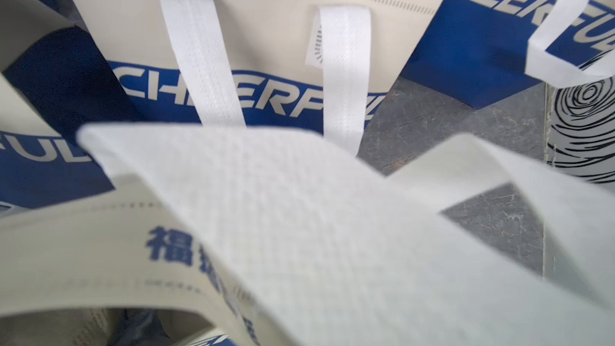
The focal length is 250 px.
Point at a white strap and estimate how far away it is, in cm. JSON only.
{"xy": [187, 7], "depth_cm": 12.4}
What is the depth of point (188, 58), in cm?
12.7
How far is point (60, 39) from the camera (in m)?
0.160
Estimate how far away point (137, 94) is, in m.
0.187
